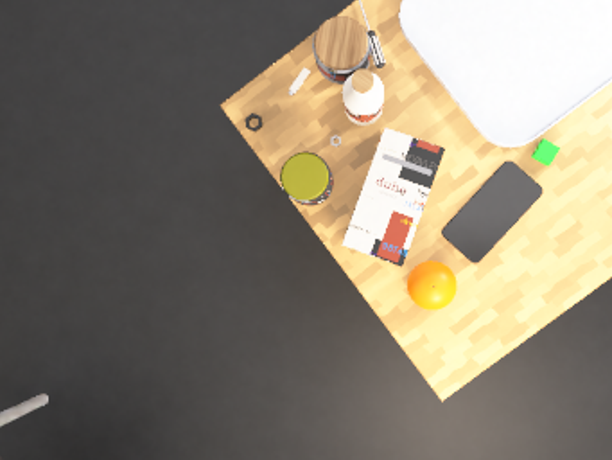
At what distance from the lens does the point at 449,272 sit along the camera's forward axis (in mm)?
1343

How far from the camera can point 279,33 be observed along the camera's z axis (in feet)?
7.32

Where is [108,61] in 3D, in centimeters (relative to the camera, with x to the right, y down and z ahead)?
(-51.0, -43.4, 226.2)

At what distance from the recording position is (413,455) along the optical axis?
7.187 ft

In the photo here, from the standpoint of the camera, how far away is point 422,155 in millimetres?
1340

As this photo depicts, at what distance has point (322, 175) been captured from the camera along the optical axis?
1287 millimetres

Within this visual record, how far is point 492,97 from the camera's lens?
1392mm

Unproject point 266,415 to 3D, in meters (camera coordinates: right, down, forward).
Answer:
(-0.099, 0.461, 2.218)

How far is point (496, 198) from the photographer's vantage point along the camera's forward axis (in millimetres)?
1384

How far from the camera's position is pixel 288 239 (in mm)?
2221

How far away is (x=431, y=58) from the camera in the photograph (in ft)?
4.59

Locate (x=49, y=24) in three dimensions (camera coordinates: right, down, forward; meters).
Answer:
(-0.669, -0.537, 2.275)

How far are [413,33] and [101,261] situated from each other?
3.826 feet
